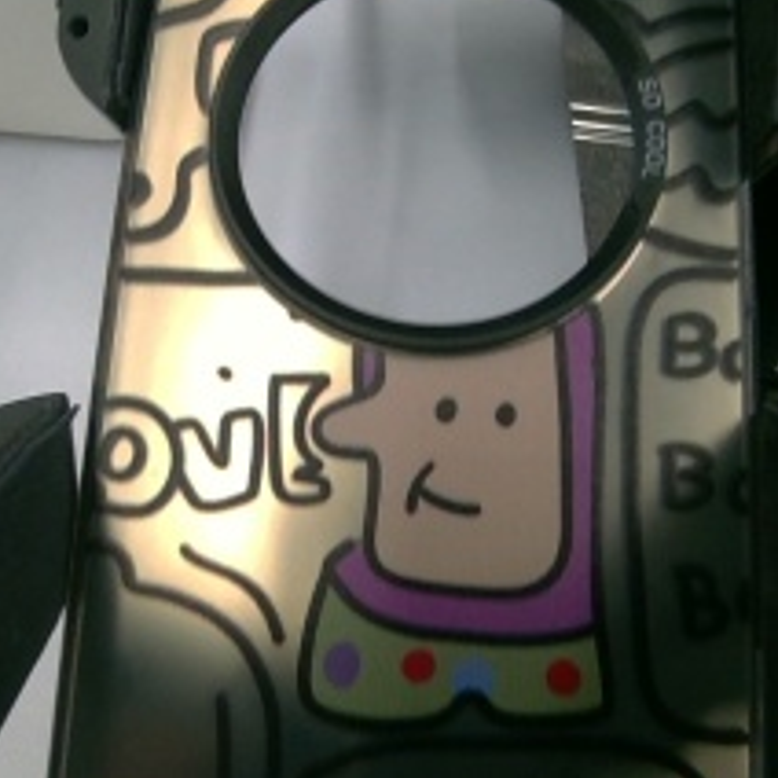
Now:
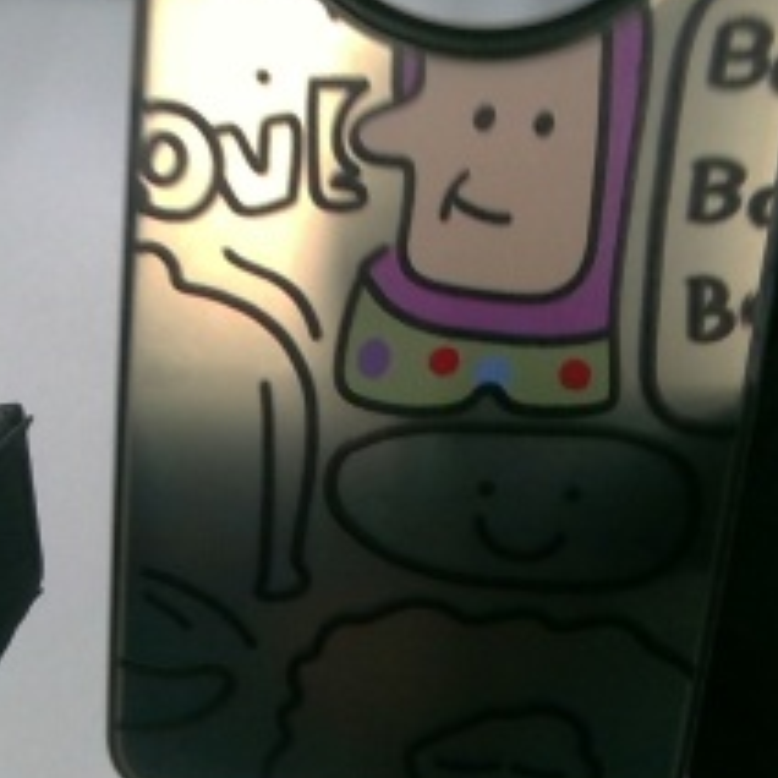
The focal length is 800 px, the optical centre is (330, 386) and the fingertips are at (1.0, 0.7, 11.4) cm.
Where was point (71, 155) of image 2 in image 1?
[39, 305]
